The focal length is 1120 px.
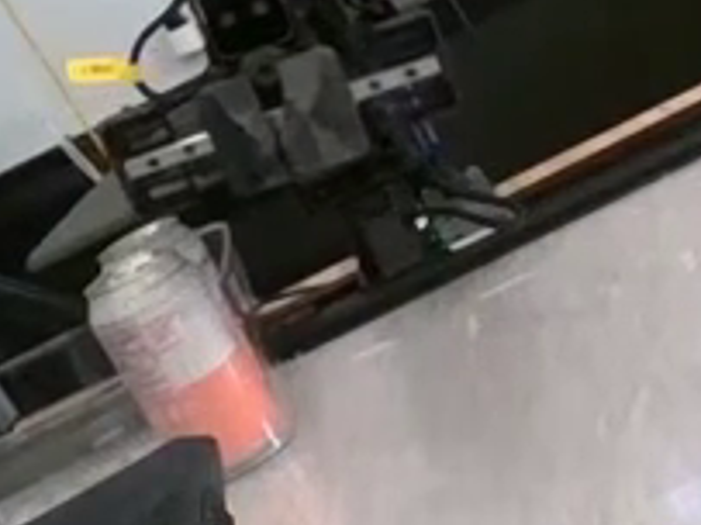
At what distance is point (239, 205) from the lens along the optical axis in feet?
1.990

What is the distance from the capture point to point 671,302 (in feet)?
1.923

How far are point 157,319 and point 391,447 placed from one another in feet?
0.481

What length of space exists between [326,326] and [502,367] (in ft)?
0.678

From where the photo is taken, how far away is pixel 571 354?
23.12 inches

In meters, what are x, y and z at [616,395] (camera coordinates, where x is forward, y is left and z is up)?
(0.520, -0.127, -0.063)

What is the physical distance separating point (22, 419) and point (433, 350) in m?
0.294

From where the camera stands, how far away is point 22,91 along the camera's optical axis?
3.317 metres

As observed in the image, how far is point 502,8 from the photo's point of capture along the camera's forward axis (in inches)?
50.93

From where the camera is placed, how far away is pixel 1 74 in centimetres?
330.5

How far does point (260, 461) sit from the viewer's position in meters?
0.649

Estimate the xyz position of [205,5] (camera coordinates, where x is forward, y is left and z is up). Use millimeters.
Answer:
(587, 73, 132)

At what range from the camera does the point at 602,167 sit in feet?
2.723

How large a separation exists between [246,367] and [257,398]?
0.019 metres

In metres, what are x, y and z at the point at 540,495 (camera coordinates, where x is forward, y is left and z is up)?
(0.472, -0.082, -0.100)

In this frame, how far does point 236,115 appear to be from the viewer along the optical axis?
1.884ft

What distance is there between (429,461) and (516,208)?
0.297 m

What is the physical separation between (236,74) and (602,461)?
0.913 ft
